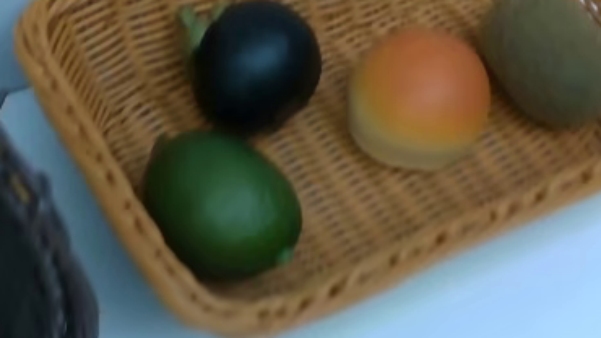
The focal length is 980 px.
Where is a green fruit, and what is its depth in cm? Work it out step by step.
Location: (221, 203)
Edges: (183, 136), (261, 271)
Size in pixels = sqrt((261 - 183)^2 + (271 - 136)^2) = 156 px
Actual size ≈ 7.0 cm
Distance = focal length * actual size / size in pixels = 980 * 7.0 / 156 = 44.0 cm
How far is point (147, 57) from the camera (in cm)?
50.9
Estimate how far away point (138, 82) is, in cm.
51.1
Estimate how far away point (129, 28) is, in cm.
49.8
